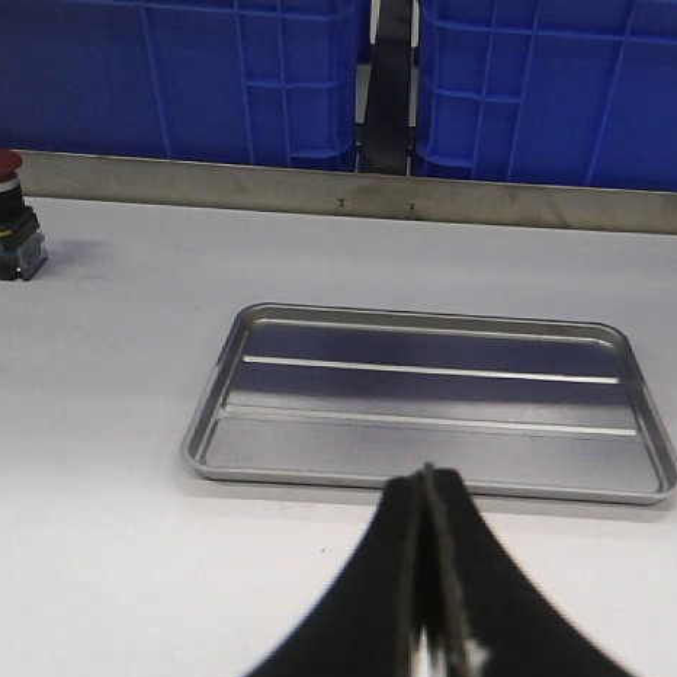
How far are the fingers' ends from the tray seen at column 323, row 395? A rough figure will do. about 11 inches
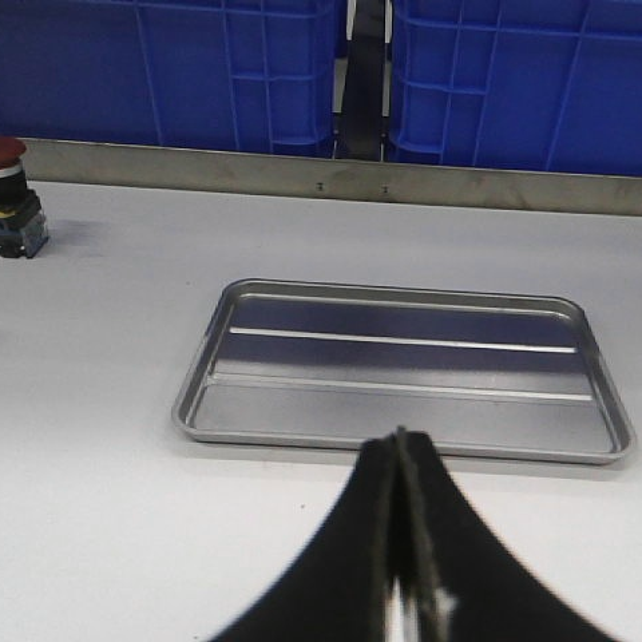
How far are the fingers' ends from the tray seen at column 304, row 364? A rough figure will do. about 11 inches
